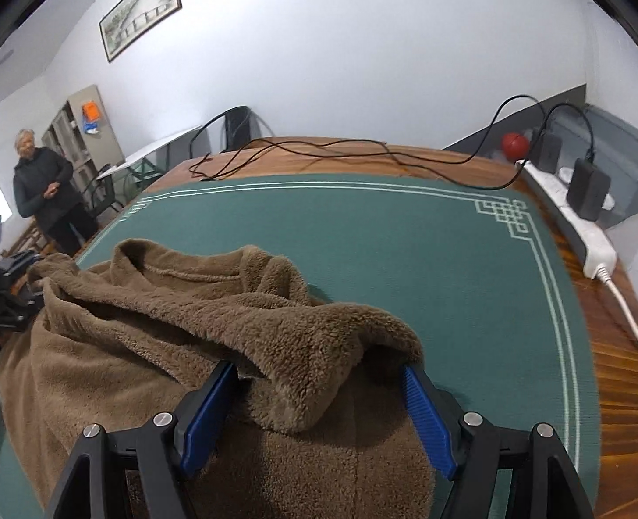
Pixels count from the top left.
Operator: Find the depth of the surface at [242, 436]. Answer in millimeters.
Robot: 95
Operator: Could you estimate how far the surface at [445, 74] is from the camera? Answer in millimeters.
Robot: 1248
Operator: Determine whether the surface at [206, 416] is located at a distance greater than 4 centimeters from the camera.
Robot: yep
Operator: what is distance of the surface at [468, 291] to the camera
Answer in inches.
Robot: 7.9
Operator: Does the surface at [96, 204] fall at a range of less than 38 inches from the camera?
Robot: nope
